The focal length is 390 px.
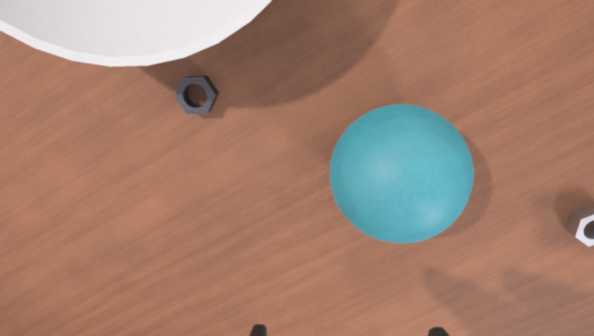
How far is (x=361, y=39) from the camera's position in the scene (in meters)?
0.172

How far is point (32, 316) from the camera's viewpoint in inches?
8.64

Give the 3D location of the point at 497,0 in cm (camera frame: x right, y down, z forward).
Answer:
(8.6, -7.2, 16.7)

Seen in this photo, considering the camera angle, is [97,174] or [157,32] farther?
[97,174]

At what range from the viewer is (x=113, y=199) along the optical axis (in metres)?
0.197

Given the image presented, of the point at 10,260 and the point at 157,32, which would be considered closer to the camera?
the point at 157,32

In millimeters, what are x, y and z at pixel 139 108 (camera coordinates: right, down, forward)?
(-74, -28, 183)

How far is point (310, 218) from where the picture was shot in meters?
0.199

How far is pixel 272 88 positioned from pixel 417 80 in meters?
0.066

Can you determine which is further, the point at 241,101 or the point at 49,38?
the point at 241,101

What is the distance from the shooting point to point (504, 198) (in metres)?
0.193

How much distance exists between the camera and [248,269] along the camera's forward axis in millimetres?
208

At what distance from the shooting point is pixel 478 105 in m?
0.180

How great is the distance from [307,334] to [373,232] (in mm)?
102

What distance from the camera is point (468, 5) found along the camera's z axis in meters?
0.167

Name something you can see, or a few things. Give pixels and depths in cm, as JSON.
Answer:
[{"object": "nut", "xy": [186, 100], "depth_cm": 17.6}, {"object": "ball", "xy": [401, 173], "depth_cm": 13.3}]

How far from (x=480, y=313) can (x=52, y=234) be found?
234 mm

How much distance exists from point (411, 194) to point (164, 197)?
124mm
